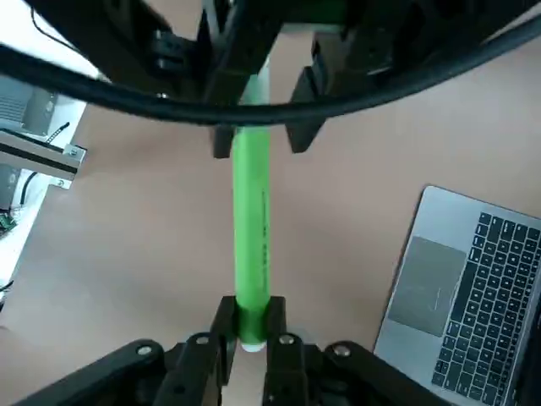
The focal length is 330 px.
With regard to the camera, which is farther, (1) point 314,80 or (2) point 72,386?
(1) point 314,80

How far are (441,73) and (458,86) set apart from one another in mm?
547

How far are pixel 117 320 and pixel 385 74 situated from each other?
580mm

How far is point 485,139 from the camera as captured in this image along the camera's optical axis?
0.526 m

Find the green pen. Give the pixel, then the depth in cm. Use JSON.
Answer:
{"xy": [251, 211], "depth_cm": 13.6}

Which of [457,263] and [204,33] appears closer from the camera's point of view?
[204,33]

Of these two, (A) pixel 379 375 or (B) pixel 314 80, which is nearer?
(A) pixel 379 375

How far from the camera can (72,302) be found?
0.555 m

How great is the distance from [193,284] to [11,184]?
387 millimetres

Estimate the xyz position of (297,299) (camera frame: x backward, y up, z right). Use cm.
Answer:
(-52.5, -14.7, 4.0)

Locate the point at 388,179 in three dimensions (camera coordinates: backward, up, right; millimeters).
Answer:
(-533, 46, 189)

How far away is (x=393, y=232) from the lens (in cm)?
52.4

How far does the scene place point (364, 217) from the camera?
20.86 inches

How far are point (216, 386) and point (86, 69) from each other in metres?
0.702

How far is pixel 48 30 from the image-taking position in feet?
2.099

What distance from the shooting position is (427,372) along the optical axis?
0.495 meters

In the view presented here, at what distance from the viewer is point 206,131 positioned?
0.565 m

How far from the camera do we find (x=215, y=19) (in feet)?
0.296
